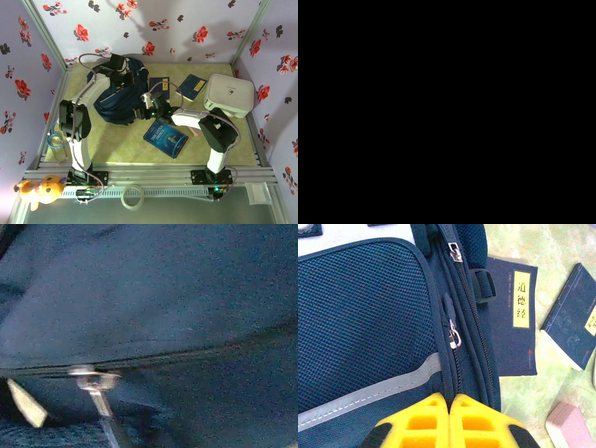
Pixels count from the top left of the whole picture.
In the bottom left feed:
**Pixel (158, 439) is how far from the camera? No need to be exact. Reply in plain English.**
Its depth is about 13cm.

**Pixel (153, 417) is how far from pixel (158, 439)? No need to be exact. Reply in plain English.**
Approximately 1cm.

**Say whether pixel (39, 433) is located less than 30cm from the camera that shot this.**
yes

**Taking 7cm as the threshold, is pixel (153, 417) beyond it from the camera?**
yes

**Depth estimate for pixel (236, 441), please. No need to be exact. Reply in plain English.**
Pixel (236, 441) sits about 14cm away.

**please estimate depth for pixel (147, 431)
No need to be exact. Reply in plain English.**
Maybe 13cm.

